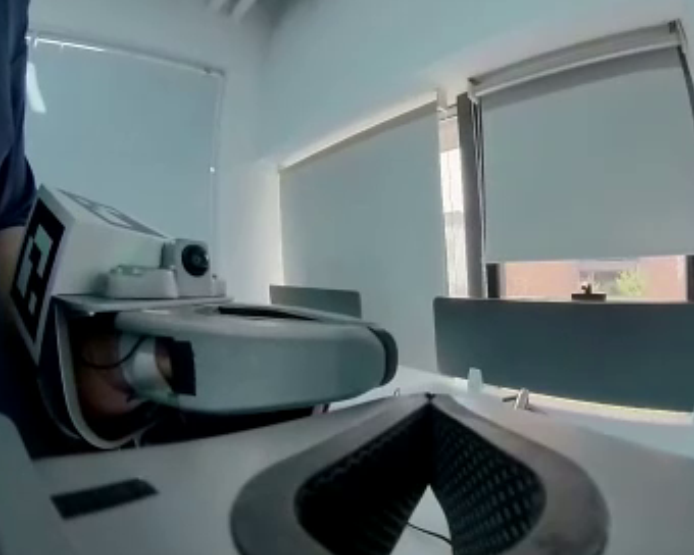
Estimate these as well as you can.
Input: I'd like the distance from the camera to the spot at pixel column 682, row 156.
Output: Close to 46.1 centimetres.
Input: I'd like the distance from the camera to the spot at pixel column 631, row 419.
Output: Close to 44.5 centimetres.
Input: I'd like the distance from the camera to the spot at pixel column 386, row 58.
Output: Close to 103.7 centimetres.
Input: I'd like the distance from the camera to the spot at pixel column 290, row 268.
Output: Close to 197.9 centimetres.
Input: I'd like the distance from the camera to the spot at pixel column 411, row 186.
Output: Close to 116.3 centimetres.
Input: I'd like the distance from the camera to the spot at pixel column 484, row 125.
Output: Close to 92.7 centimetres.
